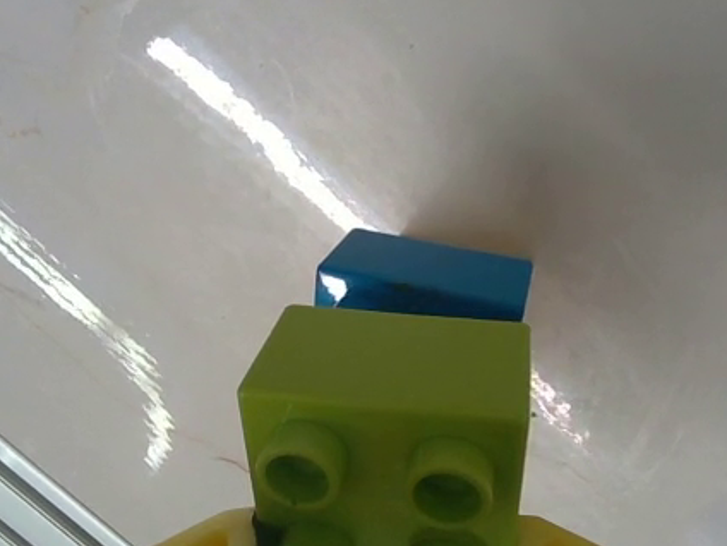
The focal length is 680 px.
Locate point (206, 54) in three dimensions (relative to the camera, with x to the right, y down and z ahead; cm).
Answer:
(-3.6, -4.9, 15.6)

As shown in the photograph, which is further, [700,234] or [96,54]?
[96,54]

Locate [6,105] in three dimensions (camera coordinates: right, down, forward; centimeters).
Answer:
(-9.3, -4.3, 17.8)

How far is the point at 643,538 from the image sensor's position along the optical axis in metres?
0.172

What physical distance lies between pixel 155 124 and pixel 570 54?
3.84 inches

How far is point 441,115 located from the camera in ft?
0.477

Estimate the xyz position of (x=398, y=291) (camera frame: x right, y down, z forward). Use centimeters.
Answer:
(0.6, 0.3, 10.9)

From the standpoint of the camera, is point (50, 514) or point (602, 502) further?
point (50, 514)

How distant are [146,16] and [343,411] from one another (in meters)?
0.121

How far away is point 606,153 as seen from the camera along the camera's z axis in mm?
138

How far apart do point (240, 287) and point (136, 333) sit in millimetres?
40

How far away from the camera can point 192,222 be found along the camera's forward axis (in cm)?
17.5

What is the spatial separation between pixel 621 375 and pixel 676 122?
0.059 m

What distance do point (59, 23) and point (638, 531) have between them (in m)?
0.193

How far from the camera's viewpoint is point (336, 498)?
77 millimetres

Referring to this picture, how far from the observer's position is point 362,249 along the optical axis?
0.400 feet

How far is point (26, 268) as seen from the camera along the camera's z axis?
0.199 m

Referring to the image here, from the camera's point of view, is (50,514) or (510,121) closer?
(510,121)

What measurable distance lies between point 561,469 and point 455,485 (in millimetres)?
110

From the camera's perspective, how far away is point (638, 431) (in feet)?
0.527

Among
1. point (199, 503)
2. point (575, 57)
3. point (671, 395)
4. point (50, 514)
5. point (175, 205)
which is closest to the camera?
point (575, 57)

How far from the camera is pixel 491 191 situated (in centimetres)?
14.9

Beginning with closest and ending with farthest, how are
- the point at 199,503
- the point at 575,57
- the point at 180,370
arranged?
the point at 575,57
the point at 180,370
the point at 199,503
